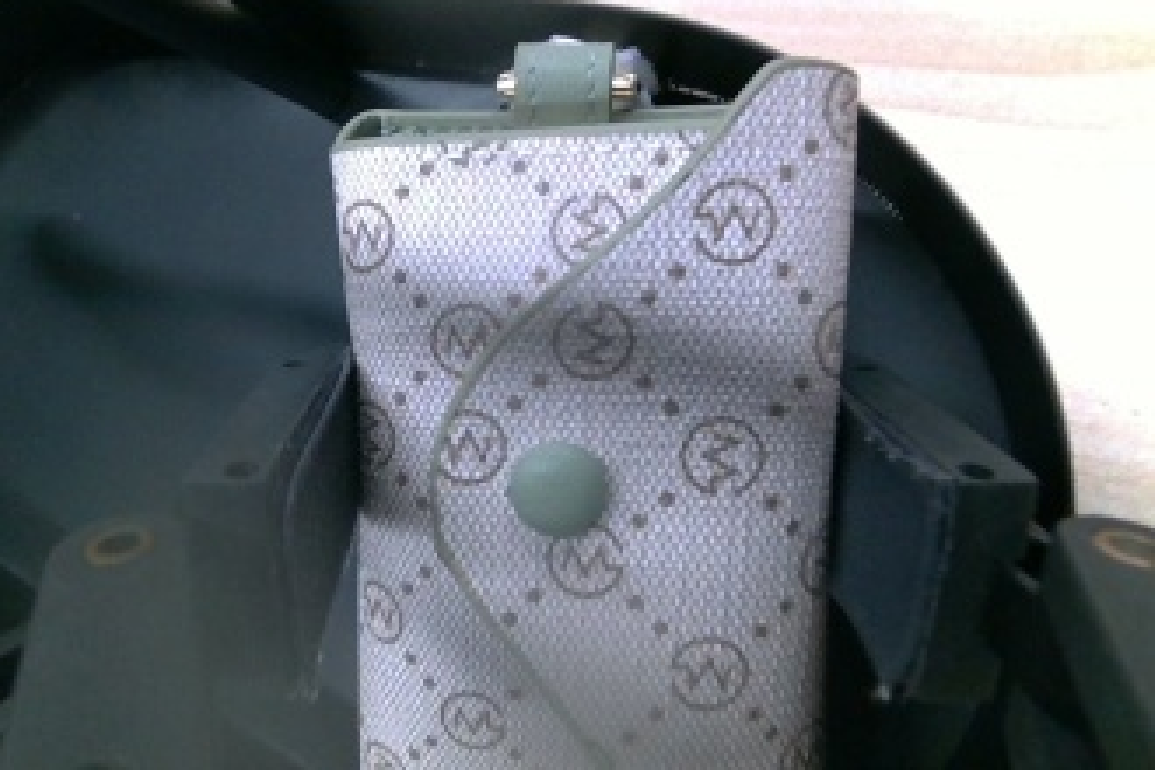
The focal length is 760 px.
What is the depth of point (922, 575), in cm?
6.9
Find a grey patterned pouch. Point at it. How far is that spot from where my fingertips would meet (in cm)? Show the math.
Where the fingertips would meet: at (563, 394), depth: about 11.2 cm
Grey patterned pouch: at (603, 439), depth: about 7.7 cm
Ahead = object depth - fingertip depth = 7.7 - 11.2 = -3.5 cm
Right of the fingertips: about 0.1 cm
Down from the fingertips: about 0.3 cm
Distance = sqrt(ahead^2 + right^2 + down^2) = sqrt((-3.5)^2 + 0.1^2 + 0.3^2) = 3.5 cm
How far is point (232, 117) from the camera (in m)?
0.182
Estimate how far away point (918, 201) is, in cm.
10.3
